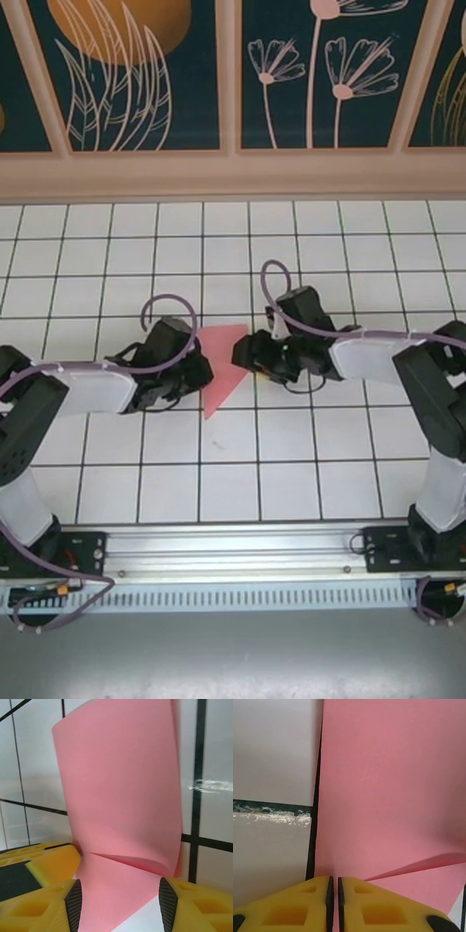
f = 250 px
Query: Is it an upward or downward move in the gripper's image to point at the paper seen at (397, 769)? Reply in plain English.
Result: To point straight at the paper seen at (397, 769), the robot's hand shifts in its camera picture up.
Query: Does the paper seen at (397, 769) sit on the left-hand side of the gripper in this picture? (yes/no)
Result: no
Query: Measured only along the gripper's pointing direction, how far away from the fingertips is the paper seen at (397, 769)? A rough figure will do. Reply in plain English.
Result: Projected onto the approach axis, the distance from the fingertips to the paper seen at (397, 769) comes to 38mm.
